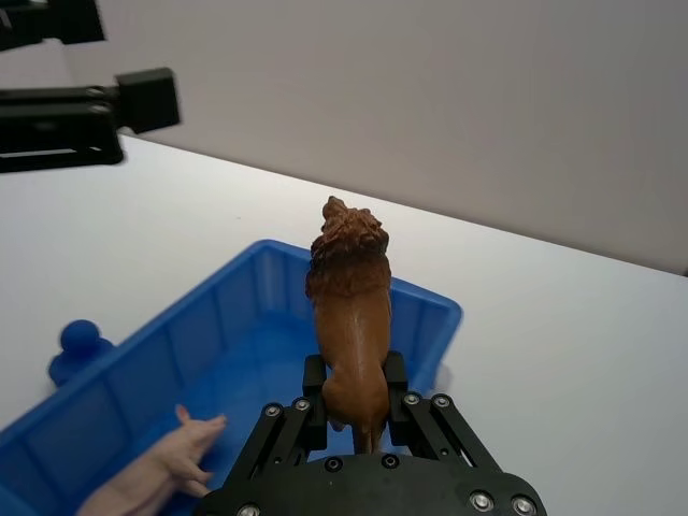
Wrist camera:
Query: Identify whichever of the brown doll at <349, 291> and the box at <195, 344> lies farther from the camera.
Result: box
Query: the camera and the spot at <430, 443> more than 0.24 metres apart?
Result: No
